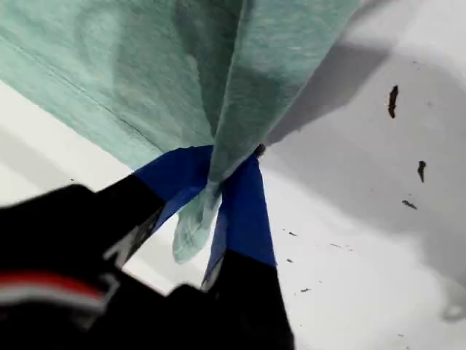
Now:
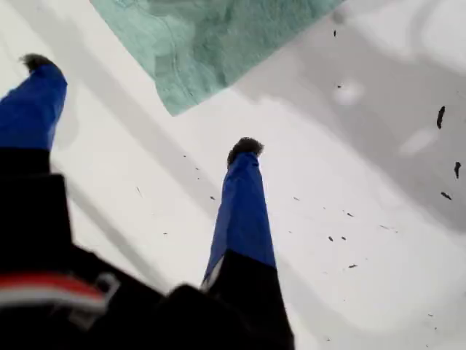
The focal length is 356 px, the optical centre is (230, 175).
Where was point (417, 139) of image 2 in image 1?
[363, 135]
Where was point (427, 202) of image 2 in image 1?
[385, 214]
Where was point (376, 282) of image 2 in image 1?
[335, 305]
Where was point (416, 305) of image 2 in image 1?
[385, 326]
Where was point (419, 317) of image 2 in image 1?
[390, 338]
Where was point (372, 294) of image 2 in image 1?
[332, 318]
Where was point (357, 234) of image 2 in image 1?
[305, 255]
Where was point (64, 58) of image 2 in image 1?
out of view
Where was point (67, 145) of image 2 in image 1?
out of view
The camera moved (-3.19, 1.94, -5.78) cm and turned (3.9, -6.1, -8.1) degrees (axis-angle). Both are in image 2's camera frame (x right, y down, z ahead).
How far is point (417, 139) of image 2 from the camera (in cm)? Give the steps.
In image 1: (363, 135)
Lens distortion: small
Corrected for the turn = (363, 135) rotated by (-3.9, 6.1, 8.1) degrees = (410, 181)
Disparity in y = 181 - 139 = 42 px
Pixels from centre = 181 - 175 = 6 px
Depth = (focal length * move down - pixels from centre * move ahead) / disparity = (356 * 1.94 - 6 * (-5.78)) / 42 = (690.64 - (-34.68)) / 42 = 725.32 / 42 = 17.3 cm
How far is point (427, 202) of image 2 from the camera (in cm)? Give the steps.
In image 1: (385, 214)
Lens distortion: small
Corrected for the turn = (385, 214) rotated by (-3.9, 6.1, 8.1) degrees = (425, 267)
Disparity in y = 267 - 202 = 65 px
Pixels from centre = 267 - 175 = 92 px
Depth = (focal length * move down - pixels from centre * move ahead) / disparity = (356 * 1.94 - 92 * (-5.78)) / 65 = (690.64 - (-531.76)) / 65 = 1222.4 / 65 = 18.8 cm
